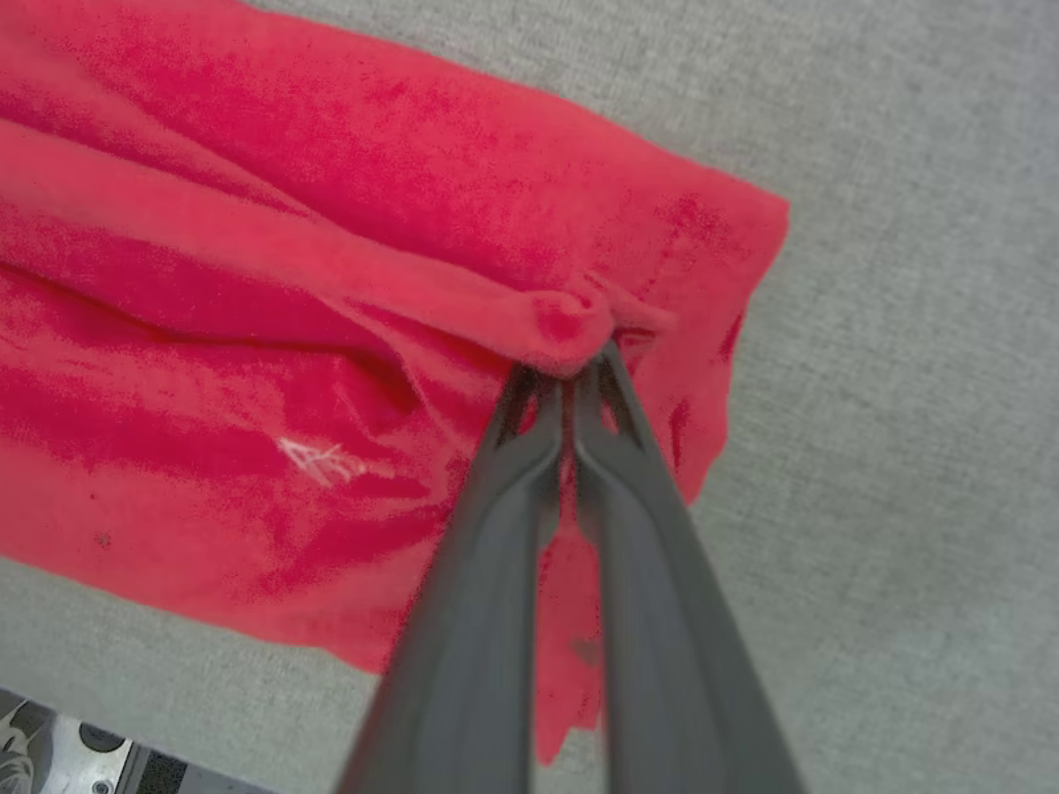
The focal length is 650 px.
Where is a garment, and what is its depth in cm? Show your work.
Pixel: (156, 245)
Opposite edges: (59, 572), (271, 14)
Apparent span = sqrt((271 - 59)**2 + (572 - 14)**2) = 597 px
Physical span ~ 13.1 cm
Depth = focal length * physical span / apparent span = 650 * 13.1 / 597 = 14.3 cm
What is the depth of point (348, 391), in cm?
13.3
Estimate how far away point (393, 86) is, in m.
0.130
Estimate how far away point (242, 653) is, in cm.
15.9
